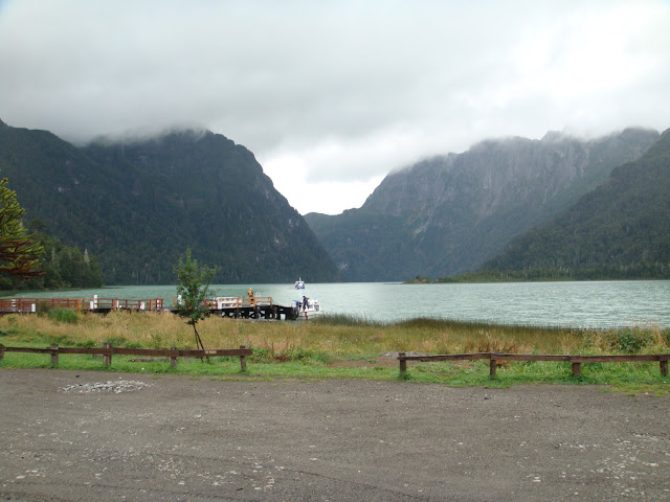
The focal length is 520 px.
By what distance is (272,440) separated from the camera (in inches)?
356

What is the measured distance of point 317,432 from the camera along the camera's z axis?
31.6 ft

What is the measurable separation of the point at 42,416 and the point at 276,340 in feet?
53.4

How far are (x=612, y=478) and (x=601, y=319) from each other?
46.5 metres

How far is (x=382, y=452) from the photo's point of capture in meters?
8.40

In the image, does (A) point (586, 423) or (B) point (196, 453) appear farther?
(A) point (586, 423)

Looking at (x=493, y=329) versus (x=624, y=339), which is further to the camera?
(x=493, y=329)

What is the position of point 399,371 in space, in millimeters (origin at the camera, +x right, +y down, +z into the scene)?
(2032, 3817, 16422)

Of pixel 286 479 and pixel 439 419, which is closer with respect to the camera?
pixel 286 479

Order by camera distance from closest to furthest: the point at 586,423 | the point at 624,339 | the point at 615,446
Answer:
the point at 615,446, the point at 586,423, the point at 624,339

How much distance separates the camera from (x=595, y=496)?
258 inches

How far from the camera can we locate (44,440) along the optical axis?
8969mm

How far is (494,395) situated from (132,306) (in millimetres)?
47791

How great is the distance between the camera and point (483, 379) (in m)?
15.3

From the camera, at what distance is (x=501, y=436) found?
9227 mm

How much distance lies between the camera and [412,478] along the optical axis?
7.20m

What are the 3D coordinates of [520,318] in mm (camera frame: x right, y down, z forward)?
(18662, 6781, 52250)

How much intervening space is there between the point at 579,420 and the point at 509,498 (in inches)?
180

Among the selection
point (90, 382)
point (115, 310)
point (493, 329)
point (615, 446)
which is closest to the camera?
point (615, 446)

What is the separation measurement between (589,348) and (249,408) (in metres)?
17.8

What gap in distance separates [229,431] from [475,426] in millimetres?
4672

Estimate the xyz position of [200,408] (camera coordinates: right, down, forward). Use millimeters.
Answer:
(-3046, 3568, 11781)

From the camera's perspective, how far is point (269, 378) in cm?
1605
